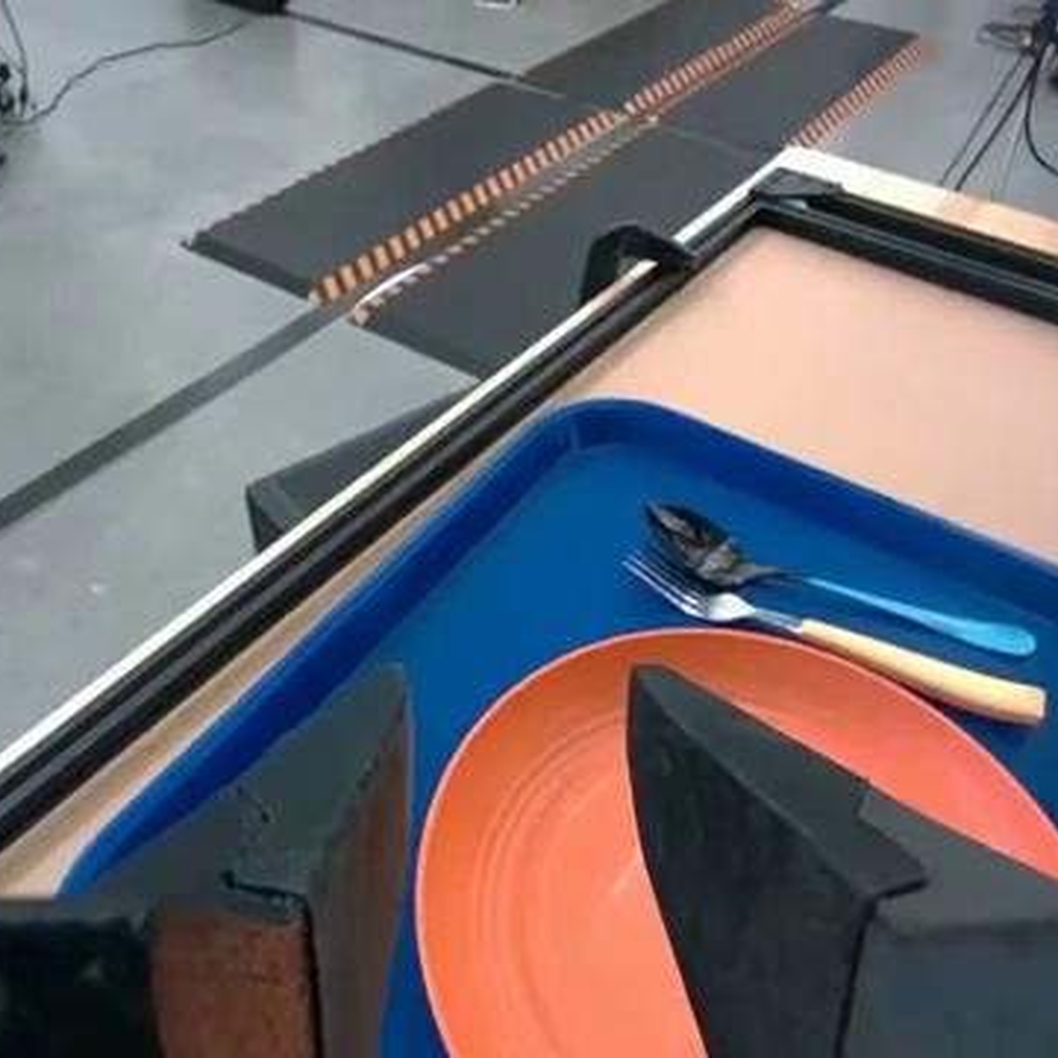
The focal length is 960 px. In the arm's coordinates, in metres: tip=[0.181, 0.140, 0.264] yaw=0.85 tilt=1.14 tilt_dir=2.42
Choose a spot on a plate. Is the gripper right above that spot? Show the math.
Plate: pixel (548, 959)
Where the gripper would land: below the picture
Error right in the picture ~ 0.034 m
Error up in the picture ~ 0.083 m
Picture right, in the arm's axes = (cos(yaw), sin(yaw)) = (cos(0.85), sin(0.85)) = (0.660, 0.751)
Picture up, in the arm's axes = (-sin(yaw), cos(yaw)) = (-0.751, 0.660)
Move = error right * picture right + error up * picture up = 0.034 * (0.660, 0.751) + 0.083 * (-0.751, 0.660) = (-0.040, 0.080) m
Goal = tip + move = (0.181, 0.140) + (-0.040, 0.080) = (0.141, 0.220) m
Length of the move = sqrt((-0.040)**2 + 0.080**2) = 0.089 m
Lined up (within 0.02 m)? 0.089 >= 0.02, so no
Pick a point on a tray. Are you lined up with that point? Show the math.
Tray: pixel (501, 589)
Where the gripper would land: below the picture
Error right in the picture ~ 0.026 m
Error up in the picture ~ 0.288 m
Picture right, in the arm's axes = (cos(yaw), sin(yaw)) = (cos(0.85), sin(0.85)) = (0.660, 0.751)
Picture up, in the arm's axes = (-sin(yaw), cos(yaw)) = (-0.751, 0.660)
Move = error right * picture right + error up * picture up = 0.026 * (0.660, 0.751) + 0.288 * (-0.751, 0.660) = (-0.199, 0.210) m
Goal = tip + move = (0.181, 0.140) + (-0.199, 0.210) = (-0.018, 0.350) m
Length of the move = sqrt((-0.199)**2 + 0.210**2) = 0.289 m
Lined up (within 0.02 m)? 0.289 >= 0.02, so no
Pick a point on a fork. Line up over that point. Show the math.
Fork: pixel (977, 692)
Where the gripper would land: below the picture
Error right in the picture ~ 0.252 m
Error up in the picture ~ 0.207 m
Picture right, in the arm's axes = (cos(yaw), sin(yaw)) = (cos(0.85), sin(0.85)) = (0.660, 0.751)
Picture up, in the arm's axes = (-sin(yaw), cos(yaw)) = (-0.751, 0.660)
Move = error right * picture right + error up * picture up = 0.252 * (0.660, 0.751) + 0.207 * (-0.751, 0.660) = (0.011, 0.326) m
Goal = tip + move = (0.181, 0.140) + (0.011, 0.326) = (0.192, 0.466) m
Length of the move = sqrt(0.011**2 + 0.326**2) = 0.326 m
Lined up already (within 0.02 m)? 0.326 >= 0.02, so no
